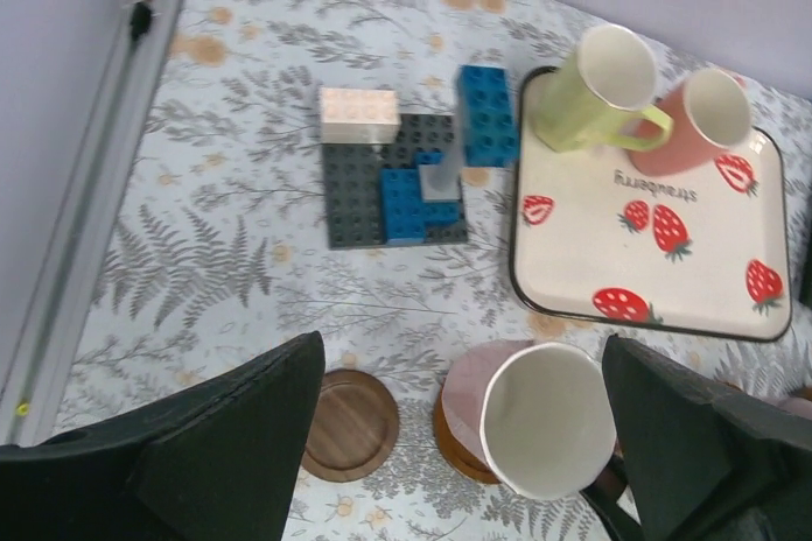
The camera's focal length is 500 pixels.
end effector to the strawberry tray near (651, 253) axial = 0.294 m
